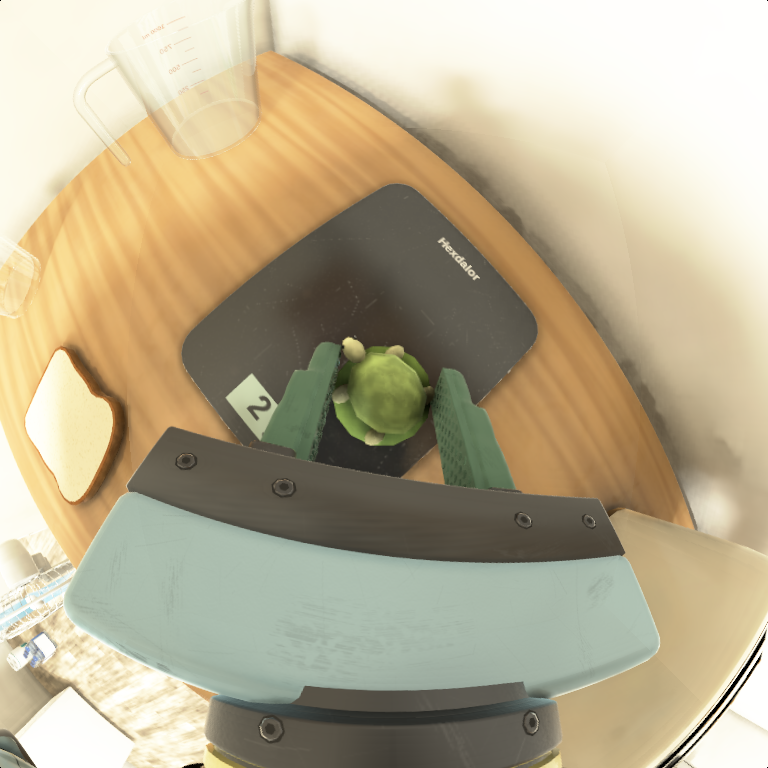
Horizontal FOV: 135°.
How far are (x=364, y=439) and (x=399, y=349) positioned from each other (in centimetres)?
4.5

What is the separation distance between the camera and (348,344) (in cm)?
13.8

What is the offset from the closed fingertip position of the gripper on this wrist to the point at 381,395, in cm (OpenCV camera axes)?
(-0.3, 0.9, -1.9)

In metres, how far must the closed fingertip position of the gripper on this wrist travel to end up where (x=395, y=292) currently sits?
0.086

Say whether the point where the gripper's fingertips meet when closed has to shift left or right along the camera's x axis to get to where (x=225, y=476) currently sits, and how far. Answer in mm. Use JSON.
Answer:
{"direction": "left", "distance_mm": 32}

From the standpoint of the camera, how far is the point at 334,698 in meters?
0.026

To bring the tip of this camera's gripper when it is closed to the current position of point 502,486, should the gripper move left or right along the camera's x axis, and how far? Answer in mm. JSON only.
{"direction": "right", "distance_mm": 33}

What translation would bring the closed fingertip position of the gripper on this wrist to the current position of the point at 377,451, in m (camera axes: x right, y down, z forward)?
(-0.006, 0.047, 0.053)

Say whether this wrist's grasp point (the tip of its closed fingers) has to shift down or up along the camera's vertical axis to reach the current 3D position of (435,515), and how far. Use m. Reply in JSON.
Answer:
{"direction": "down", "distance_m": 0.030}

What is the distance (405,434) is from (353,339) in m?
0.051

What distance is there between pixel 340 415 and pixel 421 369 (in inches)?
1.75

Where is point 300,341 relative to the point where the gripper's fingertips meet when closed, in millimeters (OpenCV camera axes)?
(-56, -23, 53)

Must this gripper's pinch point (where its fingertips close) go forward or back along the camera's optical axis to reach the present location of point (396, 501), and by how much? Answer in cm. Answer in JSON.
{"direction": "back", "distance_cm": 9.2}

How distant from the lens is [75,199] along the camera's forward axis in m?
0.204

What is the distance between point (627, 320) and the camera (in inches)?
9.63

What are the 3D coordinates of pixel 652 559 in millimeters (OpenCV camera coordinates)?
(188, 123, 151)

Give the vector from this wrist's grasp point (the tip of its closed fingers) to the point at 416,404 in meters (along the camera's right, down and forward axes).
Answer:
(0.012, 0.013, -0.015)

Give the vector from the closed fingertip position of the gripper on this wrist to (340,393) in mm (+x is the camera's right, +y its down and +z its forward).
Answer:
(-21, 9, -8)

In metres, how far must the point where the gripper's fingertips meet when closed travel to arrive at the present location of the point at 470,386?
0.086

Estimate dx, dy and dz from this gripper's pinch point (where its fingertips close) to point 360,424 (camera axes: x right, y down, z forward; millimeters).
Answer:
(-13, 23, -3)
